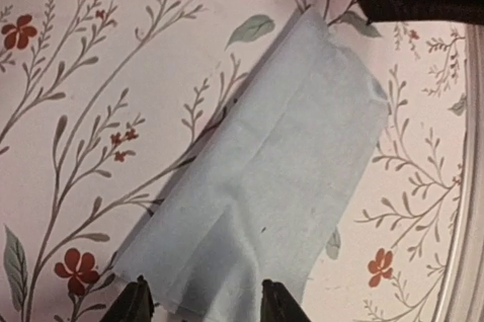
Query: Tell me the distance from the camera to the blue cloth at pixel (251, 214). A rough figure will do. Write numbers in words.
Result: Thirteen centimetres.
Query: am I lined up on the blue cloth at pixel (251, 214) to within 3 centimetres
(yes/no)
Result: Yes.
